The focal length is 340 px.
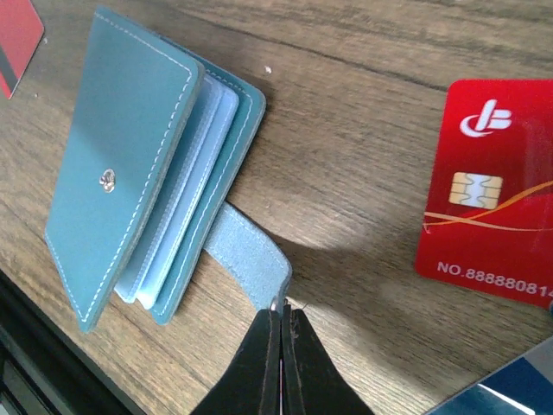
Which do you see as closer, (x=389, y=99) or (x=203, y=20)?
(x=389, y=99)

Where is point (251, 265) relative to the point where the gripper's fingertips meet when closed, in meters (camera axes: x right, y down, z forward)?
(-0.010, -0.014, 0.025)

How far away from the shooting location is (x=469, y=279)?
0.294 ft

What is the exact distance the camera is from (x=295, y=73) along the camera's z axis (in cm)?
10.8

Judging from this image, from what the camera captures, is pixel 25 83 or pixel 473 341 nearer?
pixel 473 341

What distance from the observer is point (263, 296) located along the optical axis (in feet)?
0.385

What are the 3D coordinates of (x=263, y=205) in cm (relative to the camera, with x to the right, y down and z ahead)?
(-0.4, -0.1, 11.9)

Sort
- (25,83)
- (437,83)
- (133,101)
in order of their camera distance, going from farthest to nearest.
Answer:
(25,83) → (133,101) → (437,83)

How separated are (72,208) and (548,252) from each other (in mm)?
161

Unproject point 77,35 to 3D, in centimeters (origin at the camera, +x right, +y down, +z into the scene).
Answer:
(-9.5, -8.2, 16.0)

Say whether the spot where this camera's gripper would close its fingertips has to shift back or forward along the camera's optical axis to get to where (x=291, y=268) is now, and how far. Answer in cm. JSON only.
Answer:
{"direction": "forward", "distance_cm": 1.9}

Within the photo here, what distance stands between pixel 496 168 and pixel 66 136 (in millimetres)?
188

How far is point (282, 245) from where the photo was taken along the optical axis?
0.385 ft

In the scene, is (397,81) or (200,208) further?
(200,208)

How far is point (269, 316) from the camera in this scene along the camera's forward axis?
0.280 ft

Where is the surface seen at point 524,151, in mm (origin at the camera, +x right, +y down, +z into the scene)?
(61, -14, 81)

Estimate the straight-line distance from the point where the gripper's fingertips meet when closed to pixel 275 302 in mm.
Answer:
8

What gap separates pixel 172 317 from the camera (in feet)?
0.488

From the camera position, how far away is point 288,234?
11.6cm

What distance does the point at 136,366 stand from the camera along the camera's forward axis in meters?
0.165

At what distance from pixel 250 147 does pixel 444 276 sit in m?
0.074

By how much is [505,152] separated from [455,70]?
0.025m

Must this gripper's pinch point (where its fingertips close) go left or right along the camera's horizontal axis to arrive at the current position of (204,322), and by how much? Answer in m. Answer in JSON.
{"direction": "left", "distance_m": 0.031}

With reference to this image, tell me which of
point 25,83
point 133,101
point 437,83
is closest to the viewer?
point 437,83

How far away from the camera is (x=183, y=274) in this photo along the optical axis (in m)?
0.129

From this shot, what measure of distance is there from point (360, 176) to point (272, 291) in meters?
0.048

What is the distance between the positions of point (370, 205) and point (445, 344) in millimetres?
45
